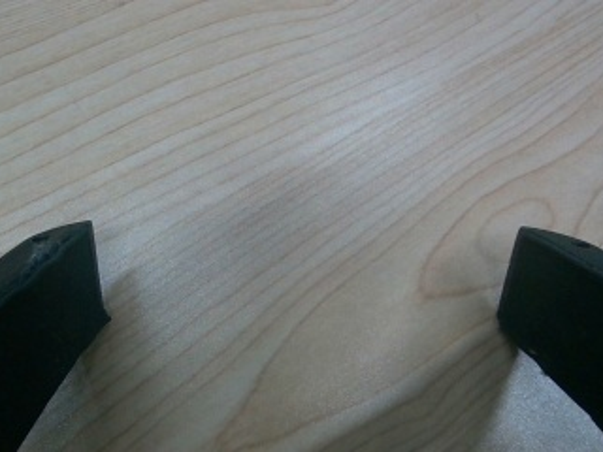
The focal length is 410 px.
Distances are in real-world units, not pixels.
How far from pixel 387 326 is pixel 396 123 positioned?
0.060 m

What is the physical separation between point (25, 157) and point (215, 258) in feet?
0.207

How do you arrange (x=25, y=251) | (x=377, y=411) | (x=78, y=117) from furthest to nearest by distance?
(x=78, y=117) > (x=377, y=411) > (x=25, y=251)

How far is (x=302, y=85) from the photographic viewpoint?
0.414ft

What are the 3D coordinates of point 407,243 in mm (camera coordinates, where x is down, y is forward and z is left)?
(5, 107, -27)

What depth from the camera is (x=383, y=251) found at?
0.105m

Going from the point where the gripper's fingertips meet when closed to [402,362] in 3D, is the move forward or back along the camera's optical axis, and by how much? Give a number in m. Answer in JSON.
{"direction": "back", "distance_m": 0.018}

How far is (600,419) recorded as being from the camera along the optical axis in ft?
0.238

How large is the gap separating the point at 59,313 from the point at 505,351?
3.72 inches

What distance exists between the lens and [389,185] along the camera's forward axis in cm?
11.4

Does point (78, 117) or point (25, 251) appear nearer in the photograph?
point (25, 251)

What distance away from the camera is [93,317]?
3.08 inches

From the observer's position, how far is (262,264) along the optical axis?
101 millimetres

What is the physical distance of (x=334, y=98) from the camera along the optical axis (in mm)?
125

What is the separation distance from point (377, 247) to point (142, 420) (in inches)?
2.67

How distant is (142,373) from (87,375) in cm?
1.2

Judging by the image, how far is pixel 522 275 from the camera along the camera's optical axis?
0.276 ft

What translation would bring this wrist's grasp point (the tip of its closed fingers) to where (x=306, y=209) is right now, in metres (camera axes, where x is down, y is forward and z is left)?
(-0.011, -0.005, -0.002)

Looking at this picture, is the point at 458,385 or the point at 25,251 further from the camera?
the point at 458,385

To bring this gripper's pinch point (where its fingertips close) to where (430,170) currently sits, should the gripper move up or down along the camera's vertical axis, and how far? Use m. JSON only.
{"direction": "up", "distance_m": 0.022}

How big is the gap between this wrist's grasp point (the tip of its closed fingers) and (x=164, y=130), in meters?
0.052

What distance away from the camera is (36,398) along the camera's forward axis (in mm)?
61

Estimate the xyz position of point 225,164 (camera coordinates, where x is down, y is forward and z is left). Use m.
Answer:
(-0.017, 0.112, 0.021)

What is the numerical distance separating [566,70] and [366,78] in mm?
64

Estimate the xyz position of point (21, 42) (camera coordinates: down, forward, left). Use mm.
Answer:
(-61, 124, 92)

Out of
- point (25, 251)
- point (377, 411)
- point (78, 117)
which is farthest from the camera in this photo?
point (78, 117)

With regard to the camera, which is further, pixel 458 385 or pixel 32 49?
pixel 32 49
